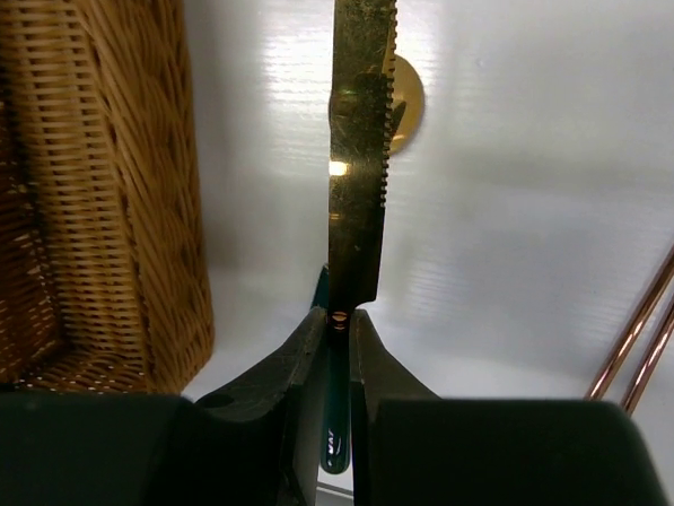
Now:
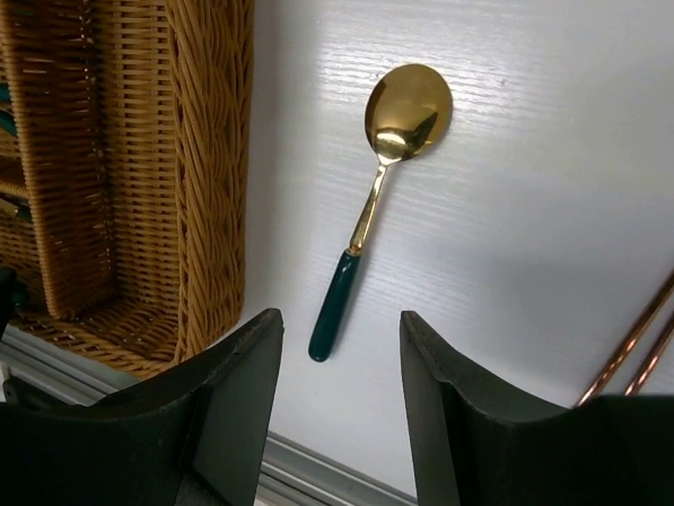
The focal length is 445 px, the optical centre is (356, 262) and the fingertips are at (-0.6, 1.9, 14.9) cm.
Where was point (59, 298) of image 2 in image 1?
out of view
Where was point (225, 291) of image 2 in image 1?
[193, 327]
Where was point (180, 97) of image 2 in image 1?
[109, 115]
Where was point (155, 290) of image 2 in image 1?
[111, 334]
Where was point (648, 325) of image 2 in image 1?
[654, 306]
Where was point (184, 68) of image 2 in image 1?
[110, 80]
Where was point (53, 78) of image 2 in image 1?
out of view
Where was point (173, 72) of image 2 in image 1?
[97, 87]
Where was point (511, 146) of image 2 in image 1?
[495, 131]
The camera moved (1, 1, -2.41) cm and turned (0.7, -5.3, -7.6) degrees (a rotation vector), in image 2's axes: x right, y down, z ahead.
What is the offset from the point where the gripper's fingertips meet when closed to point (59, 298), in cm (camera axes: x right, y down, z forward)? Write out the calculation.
Match in image 1: out of view, so can't triangulate
Depth: about 29.4 cm
Right of the camera: about -19.9 cm
Down from the camera: about 2.4 cm
Offset = (right, down, depth) - fingertips = (-19.9, 2.4, 29.4) - (-0.6, 1.9, 14.9) = (-19.3, 0.5, 14.5) cm
Would the fingertips close on that exact spot? no
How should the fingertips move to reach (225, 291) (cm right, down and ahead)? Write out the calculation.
Match in image 1: (193, 327)
Lens distortion: small
With the camera's turn undone = (193, 327) rotated by (-0.7, 5.3, 7.6) degrees = (231, 312)
Disparity in y = 312 - 291 = 21 px
Pixels from centre = 312 - 262 = 50 px
Depth = (focal length * move down - pixels from centre * move ahead) / disparity = (445 * 1 - 50 * (-2.41)) / 21 = (445 - (-120.5)) / 21 = 565.5 / 21 = 26.9 cm
Right of the camera = (x - centre x) * depth / focal length = (225 - 356) * 26.9 / 445 = -7.9 cm
Down from the camera = (y - centre y) * depth / focal length = (291 - 262) * 26.9 / 445 = 1.8 cm
Offset = (right, down, depth) - fingertips = (-7.9, 1.8, 26.9) - (-0.6, 1.9, 14.9) = (-7.3, -0.1, 12.0) cm
Would the fingertips close on that exact spot? no
